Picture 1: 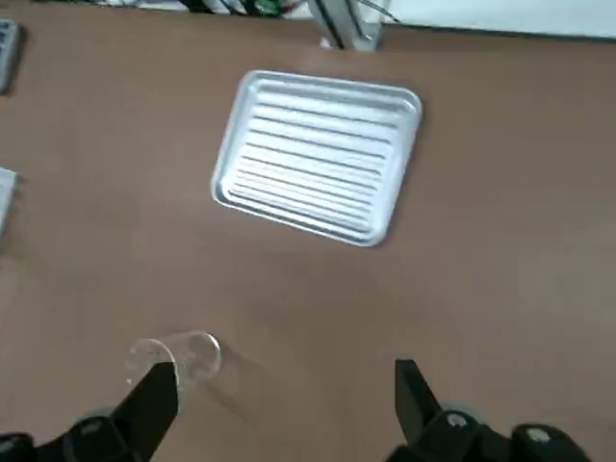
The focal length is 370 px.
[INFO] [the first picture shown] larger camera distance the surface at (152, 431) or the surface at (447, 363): the surface at (447, 363)
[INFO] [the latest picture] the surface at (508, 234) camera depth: 40.4 centimetres
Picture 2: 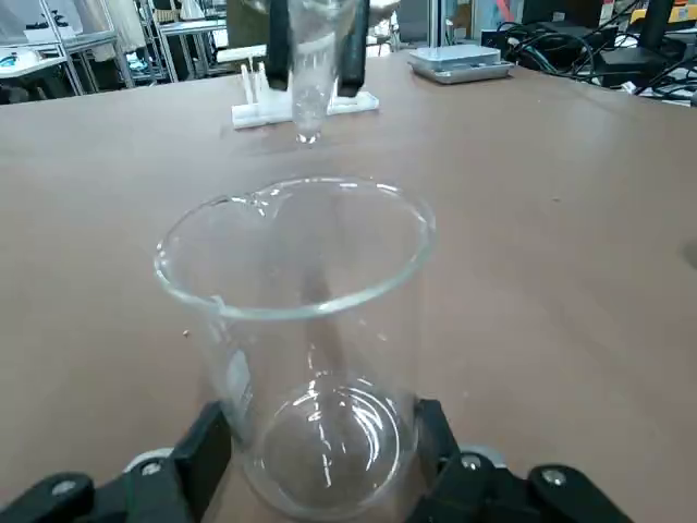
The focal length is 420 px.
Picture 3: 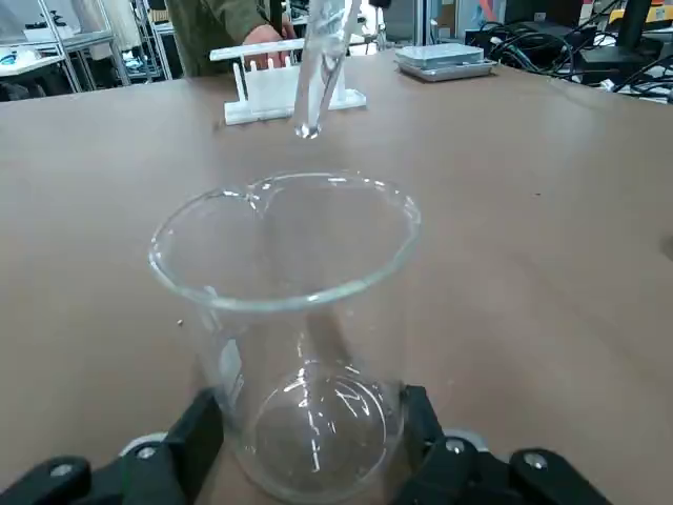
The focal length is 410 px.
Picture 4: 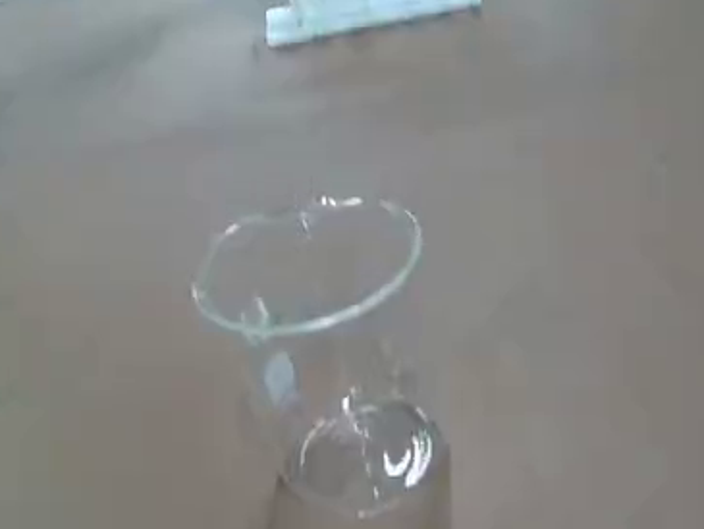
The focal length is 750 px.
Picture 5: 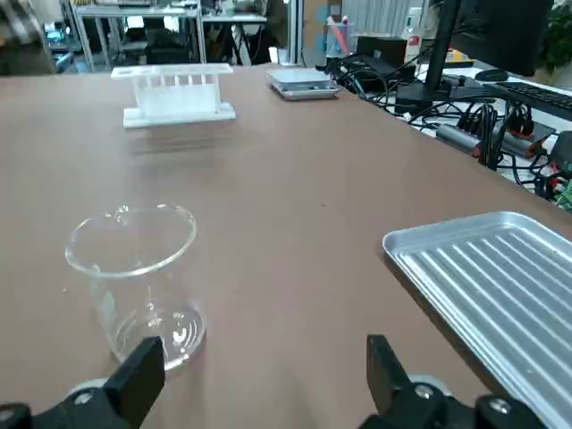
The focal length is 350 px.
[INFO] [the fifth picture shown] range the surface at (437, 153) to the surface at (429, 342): 41.1 centimetres
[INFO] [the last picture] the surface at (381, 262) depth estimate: 34.8 centimetres
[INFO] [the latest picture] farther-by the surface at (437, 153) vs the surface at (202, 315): 30.6 centimetres
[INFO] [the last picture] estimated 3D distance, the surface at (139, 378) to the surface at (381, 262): 27.3 centimetres
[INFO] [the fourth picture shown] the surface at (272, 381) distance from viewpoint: 34.5 centimetres
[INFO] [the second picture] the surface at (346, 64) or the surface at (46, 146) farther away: the surface at (46, 146)
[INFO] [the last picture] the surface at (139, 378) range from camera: 11.6 centimetres
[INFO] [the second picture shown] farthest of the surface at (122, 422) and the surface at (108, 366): the surface at (108, 366)
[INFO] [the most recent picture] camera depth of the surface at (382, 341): 12.9 centimetres
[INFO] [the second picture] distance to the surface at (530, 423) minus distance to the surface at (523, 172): -21.8 centimetres
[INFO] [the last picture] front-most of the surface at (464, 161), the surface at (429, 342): the surface at (429, 342)
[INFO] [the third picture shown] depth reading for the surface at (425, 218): 31.6 centimetres
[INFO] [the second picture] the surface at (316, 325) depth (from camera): 20.0 centimetres
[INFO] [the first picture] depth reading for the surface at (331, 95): 49.2 centimetres
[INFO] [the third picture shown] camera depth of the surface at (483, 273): 25.1 centimetres
